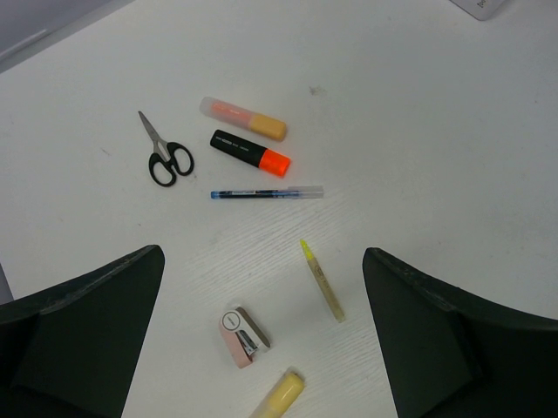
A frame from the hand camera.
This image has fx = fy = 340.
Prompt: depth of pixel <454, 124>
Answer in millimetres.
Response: Maybe 422 mm.

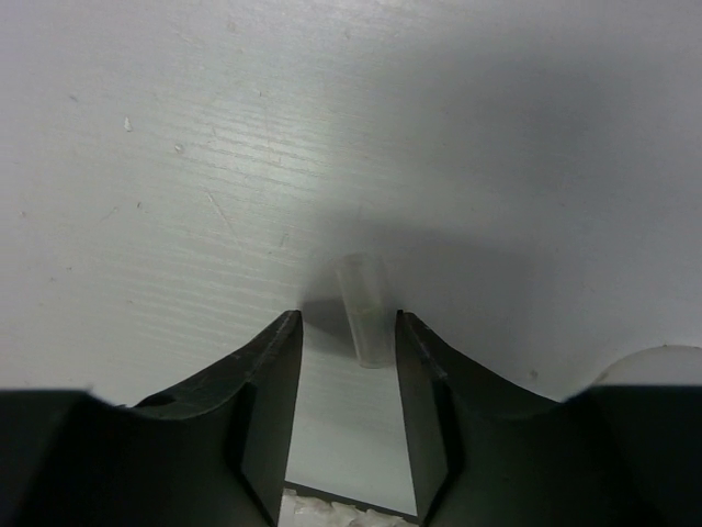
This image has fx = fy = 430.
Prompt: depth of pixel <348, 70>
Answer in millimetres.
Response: Maybe 116 mm.

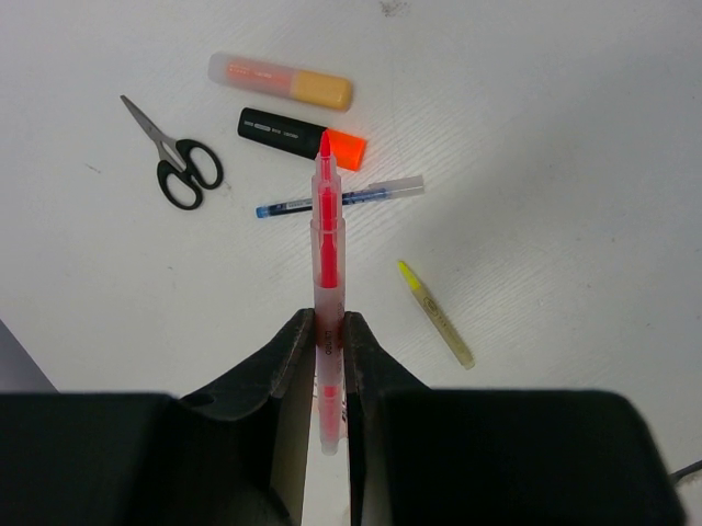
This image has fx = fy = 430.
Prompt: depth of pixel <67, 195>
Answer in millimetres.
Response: Maybe 400 mm.

